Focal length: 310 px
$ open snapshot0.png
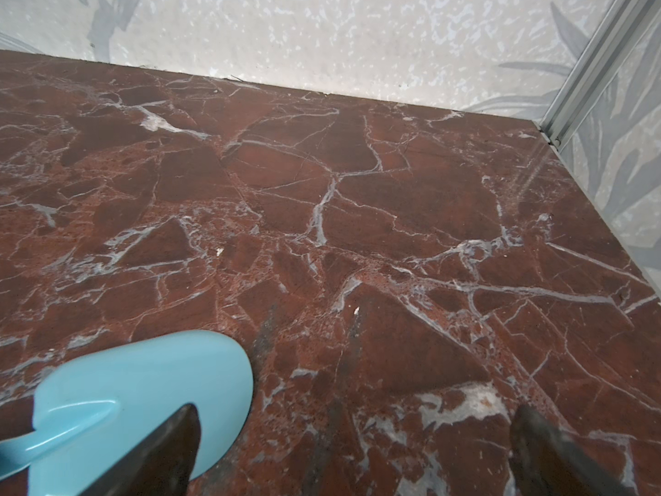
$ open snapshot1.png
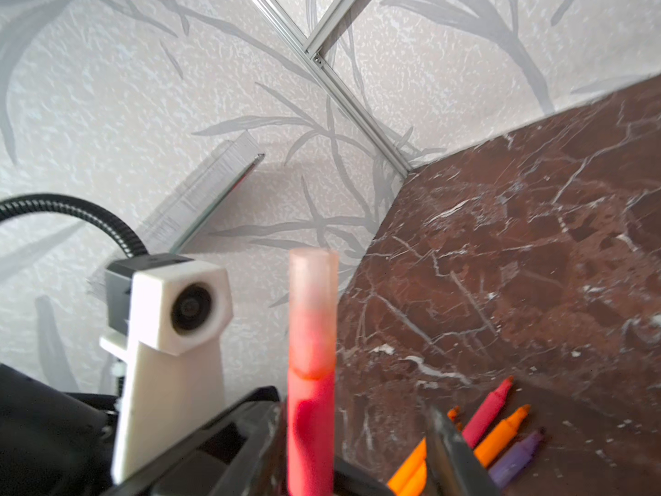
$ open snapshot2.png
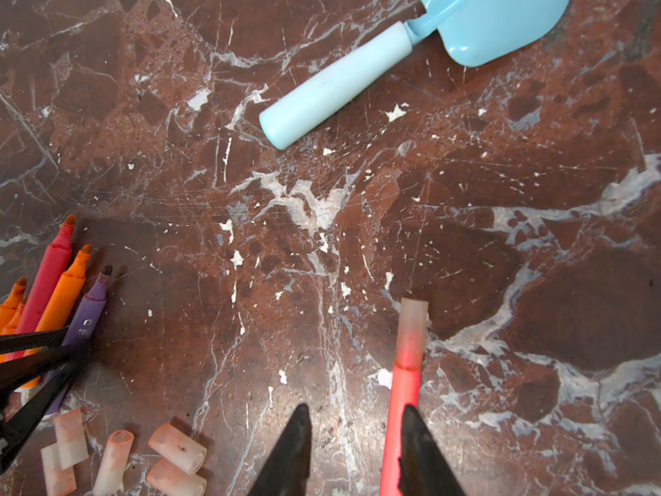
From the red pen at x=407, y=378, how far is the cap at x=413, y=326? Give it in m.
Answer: 0.026
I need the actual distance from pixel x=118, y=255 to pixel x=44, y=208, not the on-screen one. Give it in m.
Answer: 0.102
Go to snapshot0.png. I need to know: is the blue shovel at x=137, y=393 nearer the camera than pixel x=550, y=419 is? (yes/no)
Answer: yes
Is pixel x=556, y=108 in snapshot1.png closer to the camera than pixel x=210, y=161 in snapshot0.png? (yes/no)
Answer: no
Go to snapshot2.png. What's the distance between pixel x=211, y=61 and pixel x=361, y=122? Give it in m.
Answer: 0.137
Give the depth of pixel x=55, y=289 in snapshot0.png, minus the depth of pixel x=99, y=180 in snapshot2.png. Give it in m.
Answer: -0.082
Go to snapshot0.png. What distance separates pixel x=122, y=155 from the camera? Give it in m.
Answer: 0.272
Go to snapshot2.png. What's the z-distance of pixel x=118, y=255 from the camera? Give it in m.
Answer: 0.262
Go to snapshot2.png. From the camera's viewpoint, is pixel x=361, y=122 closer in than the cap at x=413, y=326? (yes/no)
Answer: no
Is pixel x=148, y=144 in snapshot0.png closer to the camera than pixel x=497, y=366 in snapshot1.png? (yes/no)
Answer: yes
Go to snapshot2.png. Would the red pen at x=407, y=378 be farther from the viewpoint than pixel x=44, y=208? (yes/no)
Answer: no
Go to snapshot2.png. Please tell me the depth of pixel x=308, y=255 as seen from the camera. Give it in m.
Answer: 0.207
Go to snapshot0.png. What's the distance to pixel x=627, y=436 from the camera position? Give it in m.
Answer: 0.167
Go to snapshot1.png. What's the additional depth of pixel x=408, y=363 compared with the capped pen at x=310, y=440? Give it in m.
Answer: 0.352
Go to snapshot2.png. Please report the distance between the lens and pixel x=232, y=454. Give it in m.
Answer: 0.213
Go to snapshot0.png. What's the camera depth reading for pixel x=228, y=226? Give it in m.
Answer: 0.236
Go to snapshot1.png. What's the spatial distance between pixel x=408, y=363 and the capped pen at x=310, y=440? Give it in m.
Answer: 0.386
